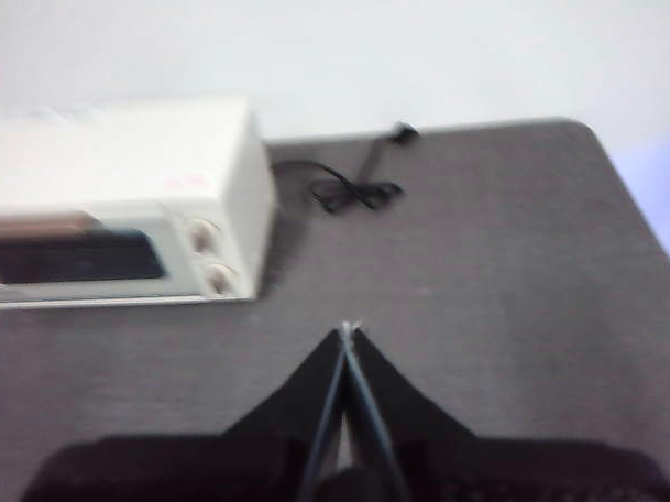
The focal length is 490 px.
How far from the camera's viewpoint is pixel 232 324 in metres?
0.648

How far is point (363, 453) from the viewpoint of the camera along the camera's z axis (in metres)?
0.099

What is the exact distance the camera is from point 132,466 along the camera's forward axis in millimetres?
54

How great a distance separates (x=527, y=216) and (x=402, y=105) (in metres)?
0.303

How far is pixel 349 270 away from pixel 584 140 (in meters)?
0.497

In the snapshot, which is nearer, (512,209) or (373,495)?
(373,495)

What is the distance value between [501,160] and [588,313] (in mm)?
324

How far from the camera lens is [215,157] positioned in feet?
1.822

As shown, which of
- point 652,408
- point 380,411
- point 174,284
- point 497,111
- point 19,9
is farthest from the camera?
point 497,111

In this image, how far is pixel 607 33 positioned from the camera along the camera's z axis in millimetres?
778

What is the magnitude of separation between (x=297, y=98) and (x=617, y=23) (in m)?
0.527

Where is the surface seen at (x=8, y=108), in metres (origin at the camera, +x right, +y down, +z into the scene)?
(-0.563, -0.246, 0.869)

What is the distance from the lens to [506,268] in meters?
0.675

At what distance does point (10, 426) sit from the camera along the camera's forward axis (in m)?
0.571

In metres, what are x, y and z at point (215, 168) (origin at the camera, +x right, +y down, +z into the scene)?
(-0.130, -0.089, 0.542)

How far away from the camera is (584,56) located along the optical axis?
2.648 ft

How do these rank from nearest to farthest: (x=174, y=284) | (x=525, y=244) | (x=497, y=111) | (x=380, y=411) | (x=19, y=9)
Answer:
(x=380, y=411)
(x=174, y=284)
(x=525, y=244)
(x=19, y=9)
(x=497, y=111)

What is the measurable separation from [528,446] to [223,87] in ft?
2.874

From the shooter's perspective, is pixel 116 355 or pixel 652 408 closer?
pixel 652 408

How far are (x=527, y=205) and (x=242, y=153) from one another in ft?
1.433

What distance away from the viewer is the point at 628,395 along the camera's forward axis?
0.540m

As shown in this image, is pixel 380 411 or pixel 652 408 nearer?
pixel 380 411

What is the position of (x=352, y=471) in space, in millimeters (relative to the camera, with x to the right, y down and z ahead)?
(4, 49, 111)
